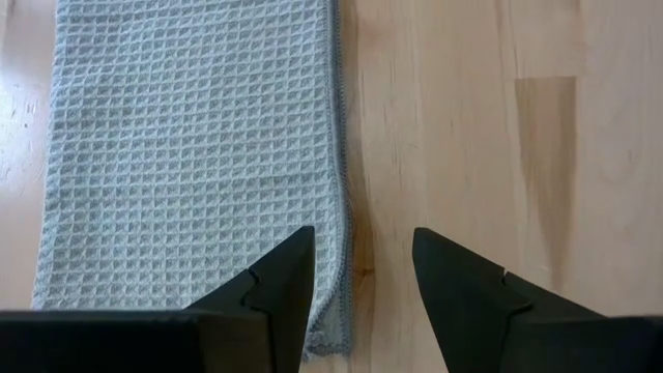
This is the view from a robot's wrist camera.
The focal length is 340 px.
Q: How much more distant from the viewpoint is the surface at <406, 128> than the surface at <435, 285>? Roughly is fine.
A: 95 mm.
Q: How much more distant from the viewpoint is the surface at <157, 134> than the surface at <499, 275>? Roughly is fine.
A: 123 mm.
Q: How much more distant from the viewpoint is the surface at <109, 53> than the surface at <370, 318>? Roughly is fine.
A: 34 mm.
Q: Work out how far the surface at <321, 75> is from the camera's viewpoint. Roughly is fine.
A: 187 mm.
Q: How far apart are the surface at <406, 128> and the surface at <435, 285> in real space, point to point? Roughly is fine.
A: 112 mm.
